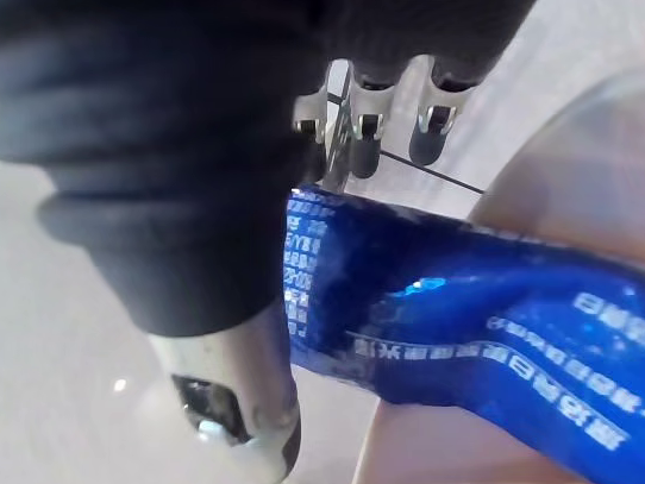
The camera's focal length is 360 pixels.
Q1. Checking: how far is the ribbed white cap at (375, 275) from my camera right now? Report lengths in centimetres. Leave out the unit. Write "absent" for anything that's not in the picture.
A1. absent

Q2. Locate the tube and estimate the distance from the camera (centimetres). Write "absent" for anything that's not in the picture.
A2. (473, 320), 7.6 centimeters

